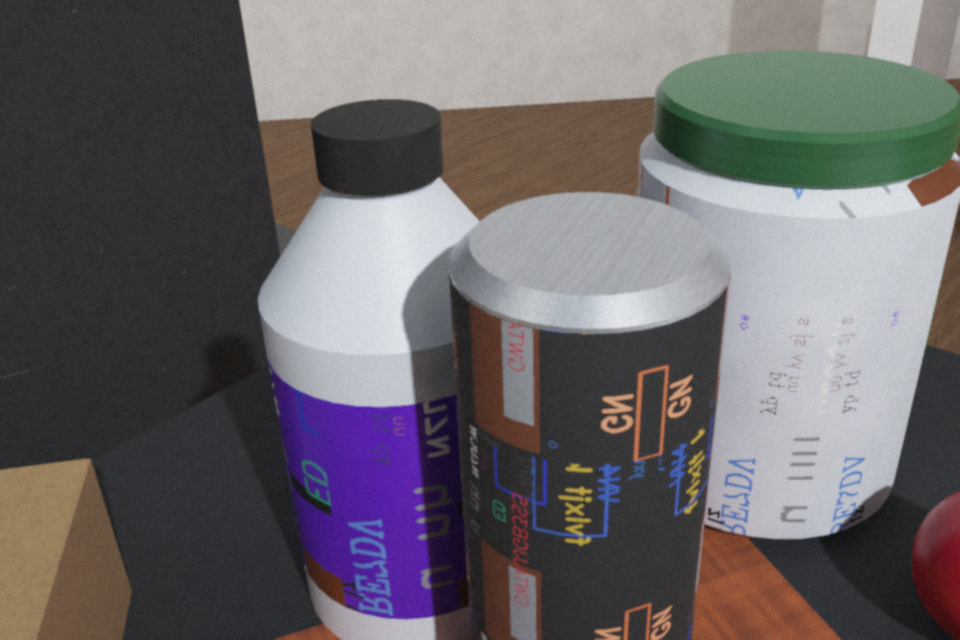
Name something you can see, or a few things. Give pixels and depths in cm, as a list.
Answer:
- jar (811, 267): 24.1 cm

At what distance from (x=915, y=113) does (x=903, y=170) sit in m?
0.017

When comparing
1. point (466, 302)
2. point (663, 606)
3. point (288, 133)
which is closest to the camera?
point (466, 302)

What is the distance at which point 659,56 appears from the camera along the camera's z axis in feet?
11.867

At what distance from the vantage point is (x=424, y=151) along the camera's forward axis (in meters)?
0.212

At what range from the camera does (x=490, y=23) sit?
350.7 cm

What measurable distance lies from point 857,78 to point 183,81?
46.2 centimetres

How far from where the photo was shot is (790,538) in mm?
287

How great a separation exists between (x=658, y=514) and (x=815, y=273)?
0.093 metres

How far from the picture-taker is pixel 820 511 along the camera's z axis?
28.2cm

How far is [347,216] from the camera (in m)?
0.216

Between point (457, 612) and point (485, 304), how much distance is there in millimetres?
123

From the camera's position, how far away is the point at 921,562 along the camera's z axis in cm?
25.0

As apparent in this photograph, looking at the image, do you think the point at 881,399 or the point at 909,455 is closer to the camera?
the point at 881,399

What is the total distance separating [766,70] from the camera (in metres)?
0.276

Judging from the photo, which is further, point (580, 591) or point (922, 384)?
point (922, 384)

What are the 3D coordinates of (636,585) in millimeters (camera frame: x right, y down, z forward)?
(31, 53, 189)

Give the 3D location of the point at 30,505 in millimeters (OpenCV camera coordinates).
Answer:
(-115, 48, 243)
